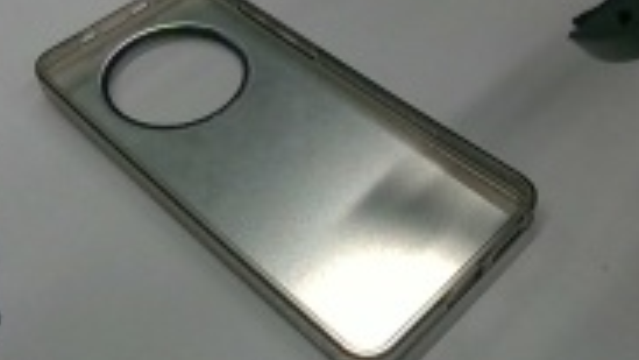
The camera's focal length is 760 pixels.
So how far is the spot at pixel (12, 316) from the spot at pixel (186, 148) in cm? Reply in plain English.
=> Estimated: 7.6 centimeters.
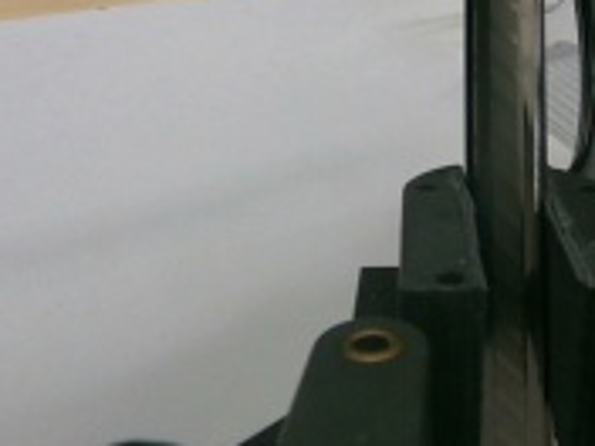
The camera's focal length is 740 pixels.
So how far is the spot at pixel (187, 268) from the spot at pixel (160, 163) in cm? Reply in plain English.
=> Estimated: 5.9 centimeters.
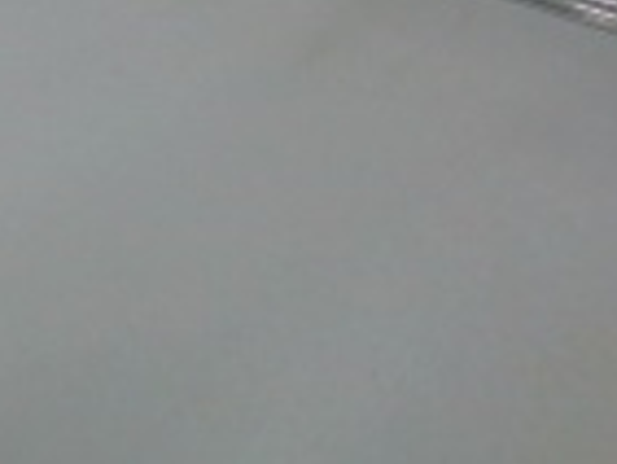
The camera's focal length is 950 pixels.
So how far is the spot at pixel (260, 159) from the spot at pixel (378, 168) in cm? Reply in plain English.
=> Estimated: 3.8 centimeters.
